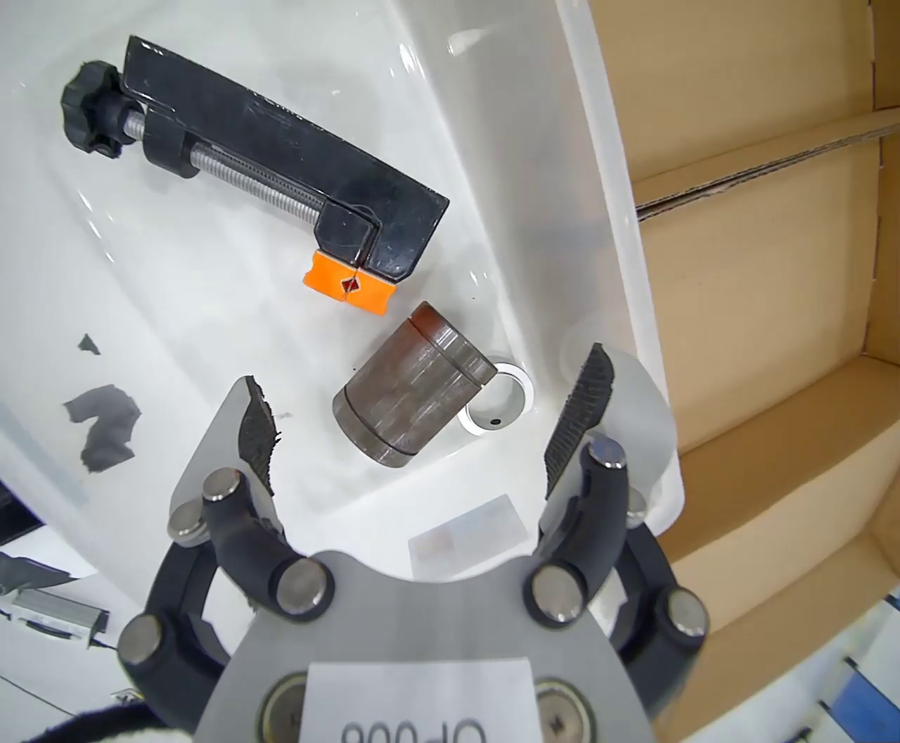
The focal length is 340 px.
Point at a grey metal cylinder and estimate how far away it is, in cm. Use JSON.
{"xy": [410, 394], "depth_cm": 15.3}
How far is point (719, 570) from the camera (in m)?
0.22
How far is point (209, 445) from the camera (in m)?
0.09
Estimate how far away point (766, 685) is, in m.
0.27
